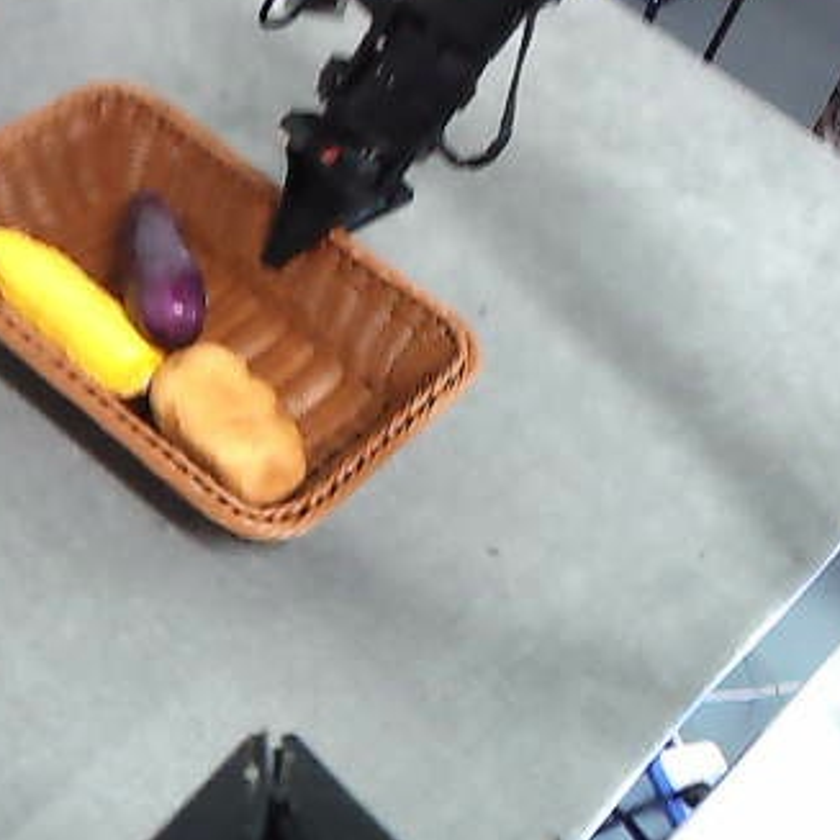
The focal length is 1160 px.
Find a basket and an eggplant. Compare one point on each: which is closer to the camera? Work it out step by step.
Basket: at (363, 358), depth ≈ 66.8 cm
Eggplant: at (163, 273), depth ≈ 60.6 cm
Depths: 60.6 < 66.8
Closer to the camera: eggplant
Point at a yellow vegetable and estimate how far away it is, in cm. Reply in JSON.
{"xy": [32, 273], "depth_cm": 61.4}
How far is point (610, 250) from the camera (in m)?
0.782
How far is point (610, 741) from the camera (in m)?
0.579
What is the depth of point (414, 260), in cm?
74.3
